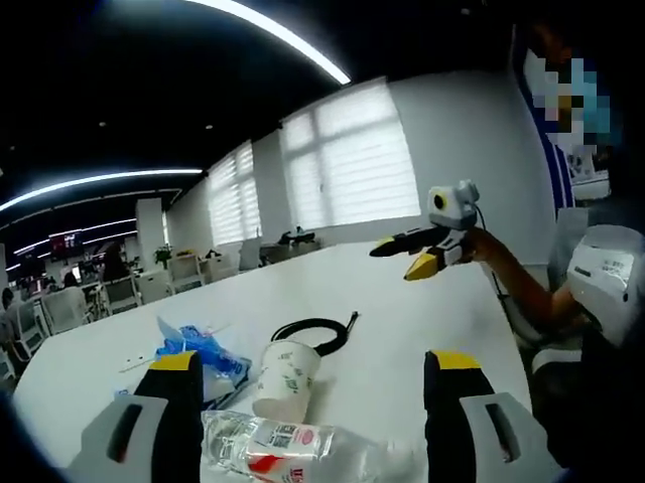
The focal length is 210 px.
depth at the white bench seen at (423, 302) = 431 mm.
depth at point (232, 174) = 3619 mm.
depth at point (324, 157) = 2529 mm.
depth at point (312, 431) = 115 mm.
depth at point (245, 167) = 3381 mm.
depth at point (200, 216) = 4506 mm.
